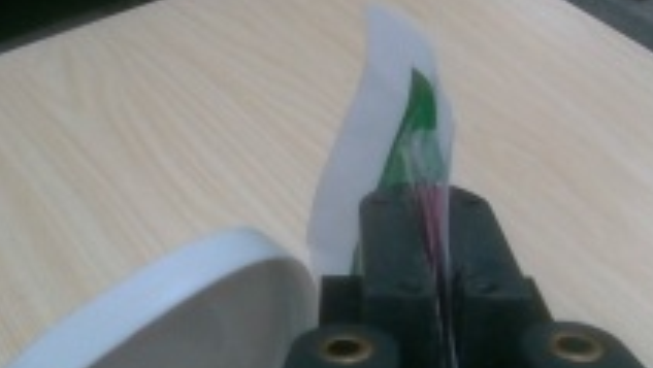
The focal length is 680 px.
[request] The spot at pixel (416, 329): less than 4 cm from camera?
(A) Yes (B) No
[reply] B
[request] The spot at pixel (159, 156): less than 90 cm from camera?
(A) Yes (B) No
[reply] A
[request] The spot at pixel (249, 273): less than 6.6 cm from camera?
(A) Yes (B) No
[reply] B
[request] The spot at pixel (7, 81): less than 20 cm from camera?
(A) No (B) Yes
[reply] A
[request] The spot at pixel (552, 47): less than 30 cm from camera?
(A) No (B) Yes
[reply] A
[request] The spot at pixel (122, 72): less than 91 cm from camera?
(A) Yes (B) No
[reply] A
